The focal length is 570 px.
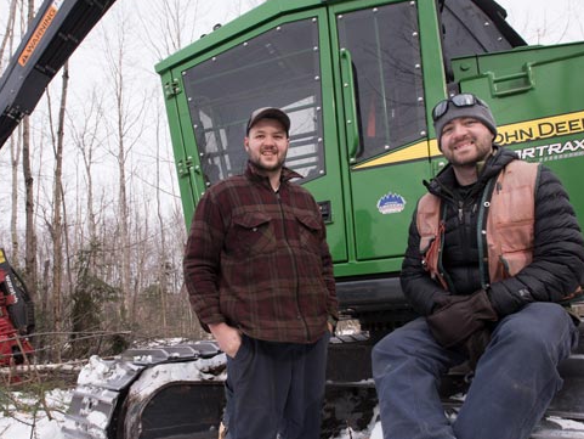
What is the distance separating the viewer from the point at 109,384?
3386mm

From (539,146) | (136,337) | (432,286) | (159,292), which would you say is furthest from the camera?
(159,292)

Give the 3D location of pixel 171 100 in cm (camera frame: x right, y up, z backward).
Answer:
(-79, 78, -374)

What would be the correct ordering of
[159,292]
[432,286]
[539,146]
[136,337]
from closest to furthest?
[432,286]
[539,146]
[136,337]
[159,292]

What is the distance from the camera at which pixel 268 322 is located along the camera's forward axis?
2.46 m

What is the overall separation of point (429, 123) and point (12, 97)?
4491 mm

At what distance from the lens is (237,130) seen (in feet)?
11.6

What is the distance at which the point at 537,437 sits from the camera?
1.89m

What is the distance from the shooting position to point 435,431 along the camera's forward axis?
5.92 feet

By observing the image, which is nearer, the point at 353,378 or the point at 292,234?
the point at 292,234

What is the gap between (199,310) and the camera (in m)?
2.46

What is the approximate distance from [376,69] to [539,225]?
4.82ft

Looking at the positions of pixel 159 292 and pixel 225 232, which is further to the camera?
pixel 159 292

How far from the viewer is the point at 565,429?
1.89 meters

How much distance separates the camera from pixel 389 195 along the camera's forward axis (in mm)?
3073

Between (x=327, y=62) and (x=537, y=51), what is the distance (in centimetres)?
121

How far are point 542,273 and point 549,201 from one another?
274 mm

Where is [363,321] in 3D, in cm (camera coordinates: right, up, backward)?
(49, -70, -388)

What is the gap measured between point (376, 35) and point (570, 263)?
175cm

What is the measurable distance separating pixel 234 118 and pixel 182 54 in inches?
22.8

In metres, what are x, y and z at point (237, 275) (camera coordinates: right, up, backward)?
(-0.25, -0.25, -2.57)

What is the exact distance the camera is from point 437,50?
3.12 m

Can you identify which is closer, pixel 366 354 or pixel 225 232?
pixel 225 232
